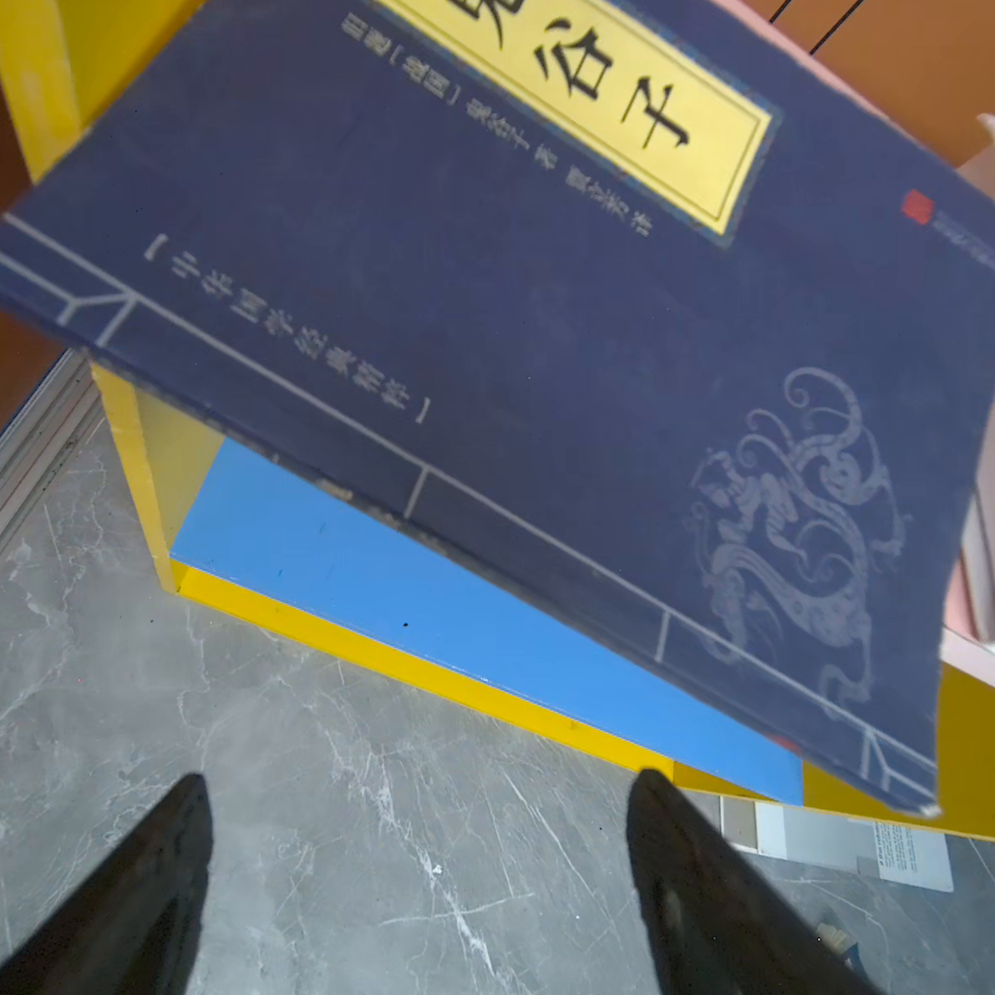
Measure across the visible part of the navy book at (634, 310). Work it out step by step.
Real span ≈ 18.3 cm
Edges: (164, 49), (969, 497)
Span in the image = √((969 − 164)² + (497 − 49)²) = 921 px
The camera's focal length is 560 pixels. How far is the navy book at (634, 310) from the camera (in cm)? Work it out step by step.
Depth = focal length × real span ÷ span in the image = 560 × 18.3 ÷ 921 = 11.1 cm
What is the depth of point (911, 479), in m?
0.12
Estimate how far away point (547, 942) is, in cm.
47.0
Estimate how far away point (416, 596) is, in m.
0.37
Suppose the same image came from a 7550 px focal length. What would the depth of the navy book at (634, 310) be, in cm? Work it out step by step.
Depth = focal length × real span ÷ span in the image = 7550 × 18.3 ÷ 921 = 150.0 cm
